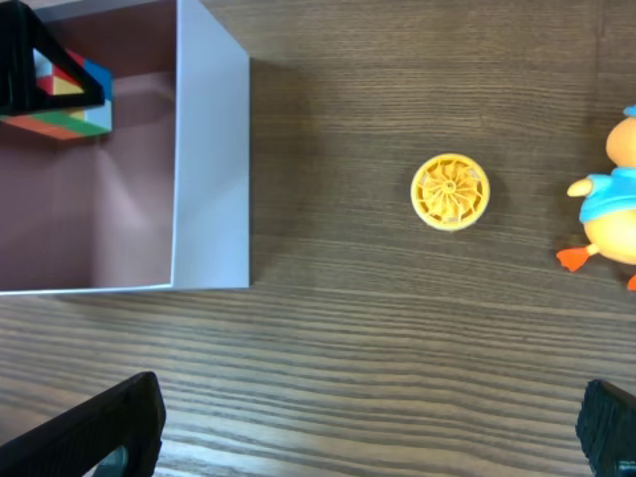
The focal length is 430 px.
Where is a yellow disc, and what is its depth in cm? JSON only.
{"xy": [449, 191], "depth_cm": 28.3}
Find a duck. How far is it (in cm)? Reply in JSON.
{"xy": [635, 217], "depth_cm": 24.1}
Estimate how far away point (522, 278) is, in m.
0.29
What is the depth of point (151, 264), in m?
0.35
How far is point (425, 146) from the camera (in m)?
0.32
